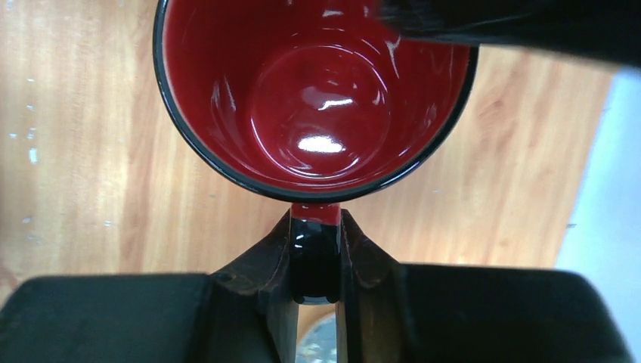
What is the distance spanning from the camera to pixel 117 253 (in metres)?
0.206

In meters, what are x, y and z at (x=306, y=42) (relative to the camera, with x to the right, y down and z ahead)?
(-0.004, -0.058, 0.136)

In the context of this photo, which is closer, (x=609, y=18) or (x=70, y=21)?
(x=609, y=18)

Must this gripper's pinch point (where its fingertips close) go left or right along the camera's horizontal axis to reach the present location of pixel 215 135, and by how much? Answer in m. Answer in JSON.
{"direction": "left", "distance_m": 0.026}

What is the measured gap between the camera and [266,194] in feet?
0.288

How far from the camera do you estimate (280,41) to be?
132 millimetres

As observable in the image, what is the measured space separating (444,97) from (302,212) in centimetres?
5.5

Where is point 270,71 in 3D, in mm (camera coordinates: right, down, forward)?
(-19, -46, 137)

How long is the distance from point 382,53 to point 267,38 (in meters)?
0.046

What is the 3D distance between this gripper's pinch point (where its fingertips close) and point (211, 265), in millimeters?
114

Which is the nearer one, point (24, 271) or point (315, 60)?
point (315, 60)

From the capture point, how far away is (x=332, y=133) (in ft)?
0.465

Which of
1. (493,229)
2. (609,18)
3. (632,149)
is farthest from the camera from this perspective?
(632,149)

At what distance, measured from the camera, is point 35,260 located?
0.191 metres

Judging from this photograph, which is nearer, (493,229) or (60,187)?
(60,187)

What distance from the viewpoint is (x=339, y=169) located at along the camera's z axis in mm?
140

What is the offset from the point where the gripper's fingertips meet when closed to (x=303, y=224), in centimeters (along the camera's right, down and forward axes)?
(0.2, -0.4, -5.0)

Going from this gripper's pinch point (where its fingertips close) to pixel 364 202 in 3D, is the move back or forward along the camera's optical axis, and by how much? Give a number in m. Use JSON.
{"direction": "forward", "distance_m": 0.116}

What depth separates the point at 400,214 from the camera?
0.919ft

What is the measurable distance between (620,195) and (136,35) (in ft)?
1.581

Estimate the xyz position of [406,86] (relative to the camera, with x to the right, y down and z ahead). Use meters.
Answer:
(0.034, -0.035, 0.122)

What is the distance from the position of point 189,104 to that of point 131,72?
126 millimetres

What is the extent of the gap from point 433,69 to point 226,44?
0.071 metres

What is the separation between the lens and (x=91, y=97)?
0.607 ft

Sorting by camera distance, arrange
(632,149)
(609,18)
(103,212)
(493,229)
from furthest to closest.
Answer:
(632,149), (493,229), (103,212), (609,18)

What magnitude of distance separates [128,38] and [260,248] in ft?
0.532

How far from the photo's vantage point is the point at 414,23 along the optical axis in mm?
87
